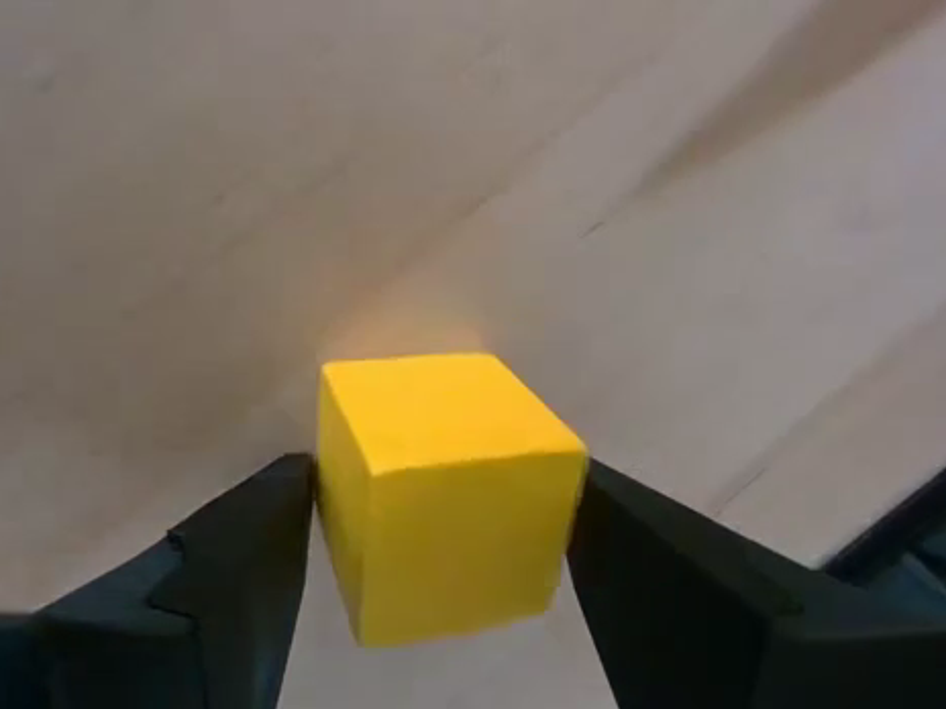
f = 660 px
Input: In this wrist-cam shot, should you move up or down to point straight at the yellow cube?
(1) up
(2) down
Output: (1)
Input: What is the depth value of the yellow cube?
(1) 208mm
(2) 129mm
(3) 80mm
(4) 334mm
Output: (3)
